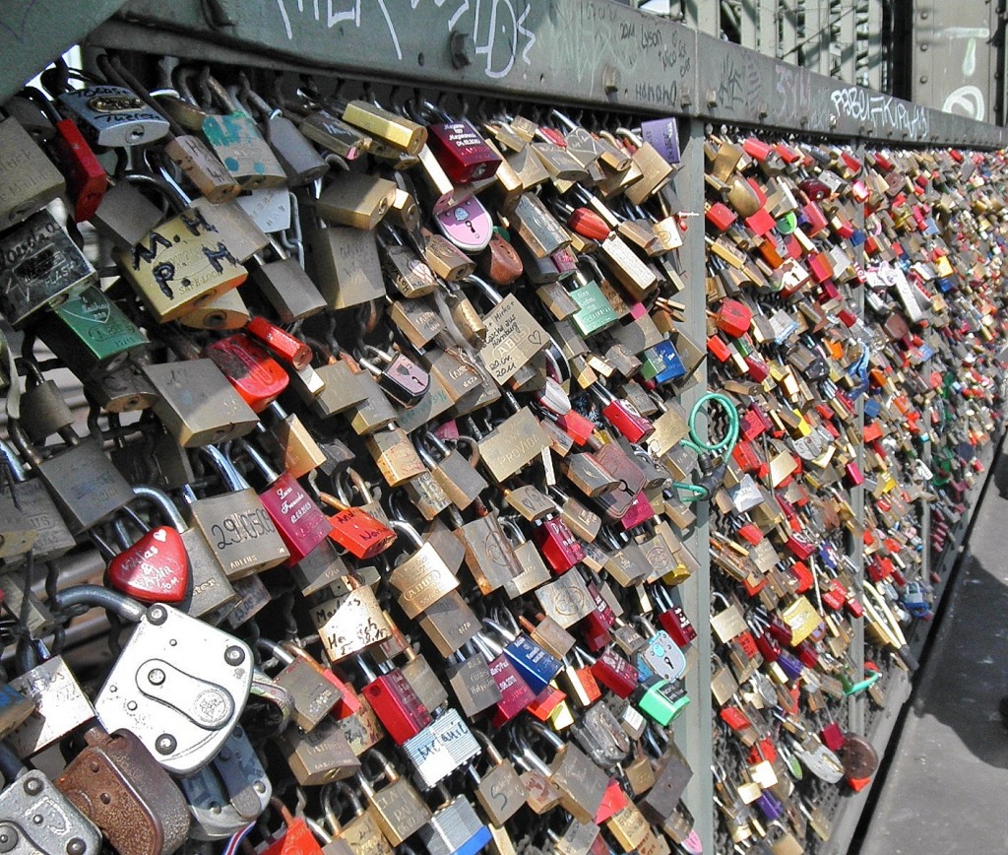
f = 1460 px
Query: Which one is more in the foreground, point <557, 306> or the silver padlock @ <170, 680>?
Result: The silver padlock @ <170, 680>
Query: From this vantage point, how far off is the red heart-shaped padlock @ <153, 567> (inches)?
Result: Around 30.9 in
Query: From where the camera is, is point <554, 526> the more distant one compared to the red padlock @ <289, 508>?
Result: Yes
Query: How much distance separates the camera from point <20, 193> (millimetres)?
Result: Around 725 mm
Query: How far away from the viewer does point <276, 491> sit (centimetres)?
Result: Around 87.7 cm
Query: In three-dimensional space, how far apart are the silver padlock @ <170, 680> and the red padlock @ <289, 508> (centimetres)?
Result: Around 14.6 cm
